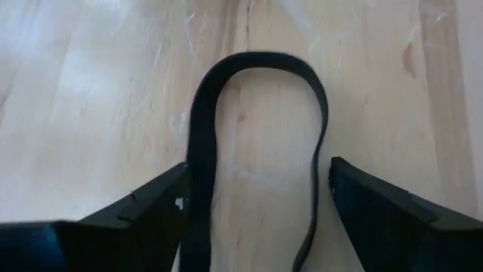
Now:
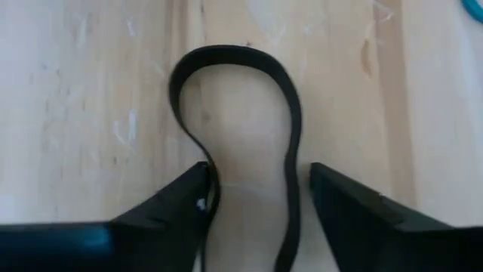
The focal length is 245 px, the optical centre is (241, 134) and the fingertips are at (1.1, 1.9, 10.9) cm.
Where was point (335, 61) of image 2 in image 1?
[375, 66]
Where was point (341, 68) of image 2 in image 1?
[382, 71]
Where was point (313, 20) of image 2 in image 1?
[348, 27]
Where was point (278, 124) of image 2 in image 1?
[309, 123]
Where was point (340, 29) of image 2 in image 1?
[382, 36]
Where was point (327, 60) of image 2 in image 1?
[366, 66]
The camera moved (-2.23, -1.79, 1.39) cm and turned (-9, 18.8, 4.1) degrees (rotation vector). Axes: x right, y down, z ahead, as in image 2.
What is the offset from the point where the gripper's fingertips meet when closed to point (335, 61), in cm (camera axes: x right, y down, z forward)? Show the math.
Match in image 1: (375, 66)
Lens distortion: small
Without the rotation = (375, 66) rotated by (9, -18.8, -4.1) degrees = (282, 26)
Disparity in x = 282 − 335 = -53 px
Pixels from centre = 282 − 241 = 41 px
Depth = (focal length × move right − pixels from centre × move ahead) / disparity = (245 × (-2.23) − 41 × 1.39) / (-53) = (-546.35 − 56.99) / (-53) = -603.34 / (-53) = 11.4 cm
Right of the camera = (x − centre x) × depth / focal length = (335 − 241) × 11.4 / 245 = 4.4 cm
Down from the camera = (y − centre y) × depth / focal length = (61 − 134) × 11.4 / 245 = -3.4 cm
Offset = (right, down, depth) − fingertips = (4.4, -3.4, 11.4) − (1.1, 1.9, 10.9) = (3.3, -5.3, 0.5) cm
If I closed now, would that point be between the fingertips? no
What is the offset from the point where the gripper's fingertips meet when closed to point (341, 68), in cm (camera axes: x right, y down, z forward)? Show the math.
Match in image 1: (382, 71)
Lens distortion: small
Without the rotation = (382, 71) rotated by (9, -18.8, -4.1) degrees = (288, 31)
Disparity in x = 288 − 341 = -53 px
Pixels from centre = 288 − 241 = 47 px
Depth = (focal length × move right − pixels from centre × move ahead) / disparity = (245 × (-2.23) − 47 × 1.39) / (-53) = (-546.35 − 65.33) / (-53) = -611.68 / (-53) = 11.5 cm
Right of the camera = (x − centre x) × depth / focal length = (341 − 241) × 11.5 / 245 = 4.7 cm
Down from the camera = (y − centre y) × depth / focal length = (68 − 134) × 11.5 / 245 = -3.1 cm
Offset = (right, down, depth) − fingertips = (4.7, -3.1, 11.5) − (1.1, 1.9, 10.9) = (3.6, -5.0, 0.6) cm
If I closed now, would that point be between the fingertips? no
